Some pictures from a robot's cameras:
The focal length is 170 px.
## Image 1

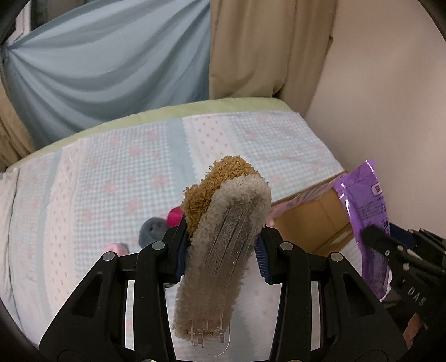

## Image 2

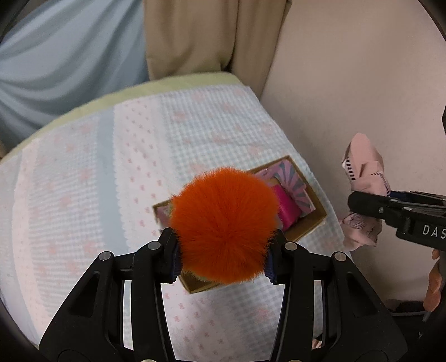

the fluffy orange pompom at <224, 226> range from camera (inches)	3.1
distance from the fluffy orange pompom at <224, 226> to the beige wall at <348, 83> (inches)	22.2
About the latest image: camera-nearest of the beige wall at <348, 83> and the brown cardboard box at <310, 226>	brown cardboard box
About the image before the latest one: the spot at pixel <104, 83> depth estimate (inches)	24.2
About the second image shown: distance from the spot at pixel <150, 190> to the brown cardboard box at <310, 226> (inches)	14.1
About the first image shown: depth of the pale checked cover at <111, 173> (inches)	18.6
